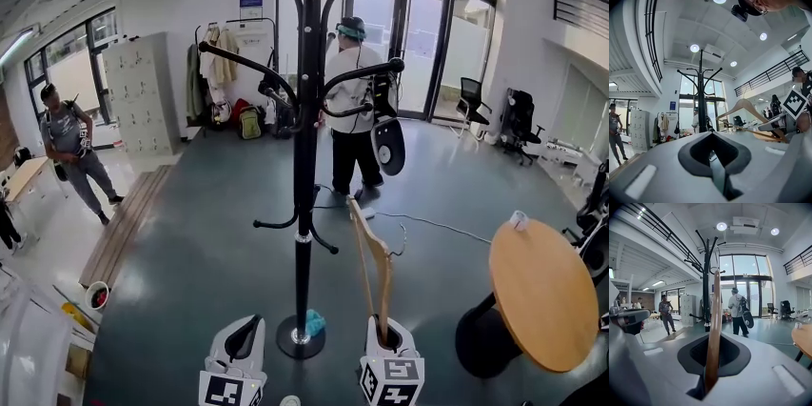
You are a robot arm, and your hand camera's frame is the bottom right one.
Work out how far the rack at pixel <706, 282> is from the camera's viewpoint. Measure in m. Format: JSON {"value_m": 0.43}
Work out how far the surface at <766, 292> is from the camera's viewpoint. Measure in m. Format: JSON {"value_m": 2.80}
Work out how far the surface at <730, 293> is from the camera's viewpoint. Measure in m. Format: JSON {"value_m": 3.47}
